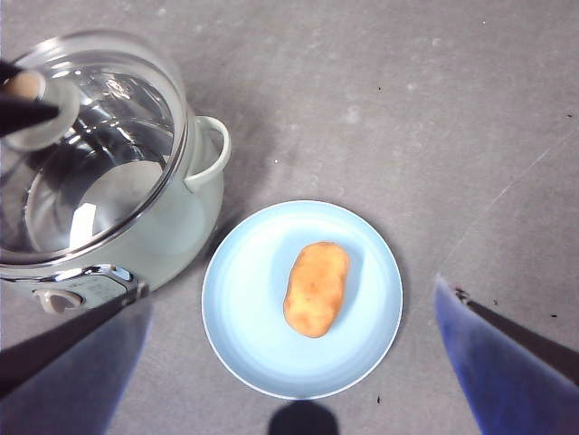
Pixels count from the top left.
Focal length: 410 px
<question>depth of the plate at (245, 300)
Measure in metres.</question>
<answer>0.427 metres.</answer>
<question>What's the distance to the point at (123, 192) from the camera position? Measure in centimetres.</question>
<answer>48.3 centimetres.</answer>
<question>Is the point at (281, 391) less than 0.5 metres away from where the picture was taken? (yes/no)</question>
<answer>Yes.</answer>
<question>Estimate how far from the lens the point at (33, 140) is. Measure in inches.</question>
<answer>13.3 inches.</answer>
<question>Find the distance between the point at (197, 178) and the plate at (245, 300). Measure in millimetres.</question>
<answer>141 millimetres.</answer>
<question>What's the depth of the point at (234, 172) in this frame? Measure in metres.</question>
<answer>0.505 metres.</answer>
